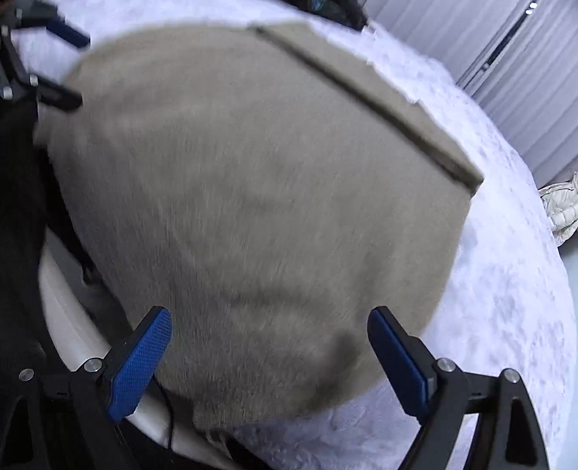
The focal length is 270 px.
farther object (the spot at pixel x=308, y=281 | the spot at pixel x=381, y=205): the spot at pixel x=381, y=205
deeper of the spot at pixel x=263, y=347 and the spot at pixel x=267, y=125: the spot at pixel x=267, y=125
which nearer the spot at pixel x=478, y=241 vs the spot at pixel x=161, y=262: the spot at pixel x=161, y=262
depth reading for the spot at pixel x=367, y=419: 0.117 m
line length the spot at pixel x=381, y=205 to the spot at pixel x=308, y=281: 0.087 m
